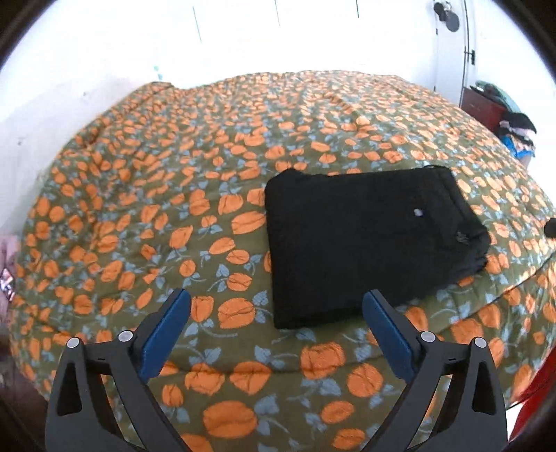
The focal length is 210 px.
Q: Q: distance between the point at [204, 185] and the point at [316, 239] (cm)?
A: 27.6
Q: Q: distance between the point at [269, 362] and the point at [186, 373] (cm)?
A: 9.9
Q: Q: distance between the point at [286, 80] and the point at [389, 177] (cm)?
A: 109.2
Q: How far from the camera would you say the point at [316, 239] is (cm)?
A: 25.9
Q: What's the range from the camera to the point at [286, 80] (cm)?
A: 104.0
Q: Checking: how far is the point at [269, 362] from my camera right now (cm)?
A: 19.1
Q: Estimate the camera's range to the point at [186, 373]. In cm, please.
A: 18.9
